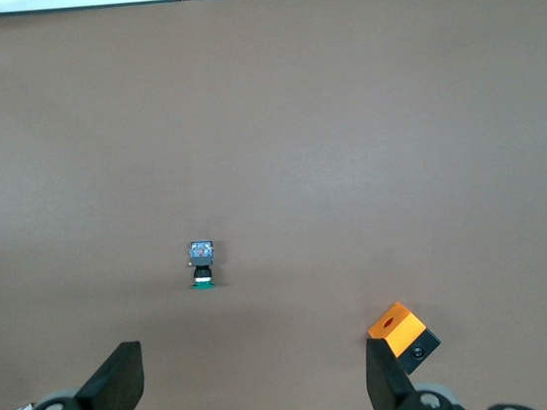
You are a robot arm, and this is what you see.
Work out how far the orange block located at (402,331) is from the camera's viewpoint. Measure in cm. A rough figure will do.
The camera is 56 cm from the orange block located at (402,331).
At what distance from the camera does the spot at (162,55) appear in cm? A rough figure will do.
Roughly 65 cm from the viewpoint.
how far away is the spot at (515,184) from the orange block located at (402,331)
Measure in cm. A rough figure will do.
Looks like 32 cm.
